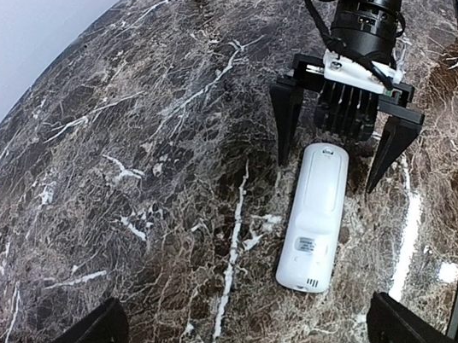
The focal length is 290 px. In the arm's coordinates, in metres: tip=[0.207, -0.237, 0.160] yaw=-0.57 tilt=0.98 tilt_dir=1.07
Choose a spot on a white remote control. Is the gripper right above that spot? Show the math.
White remote control: pixel (306, 262)
Spot straight below the gripper: (266, 321)
Error right in the image ≈ 0.035 m
Error up in the image ≈ 0.046 m
Image right, in the arm's axes = (cos(yaw), sin(yaw)) = (cos(-0.57), sin(-0.57)) = (0.842, -0.540)
Image up, in the arm's axes = (-sin(yaw), cos(yaw)) = (0.540, 0.842)
Move = error right × image right + error up × image up = 0.035 × (0.842, -0.540) + 0.046 × (0.540, 0.842) = (0.054, 0.020) m
New position = tip + move = (0.207, -0.237) + (0.054, 0.020) = (0.261, -0.217) m
Length of the move = √(0.054² + 0.020²) = 0.058 m
Lined up (within 0.02 m)? 0.058 ≥ 0.02, so no
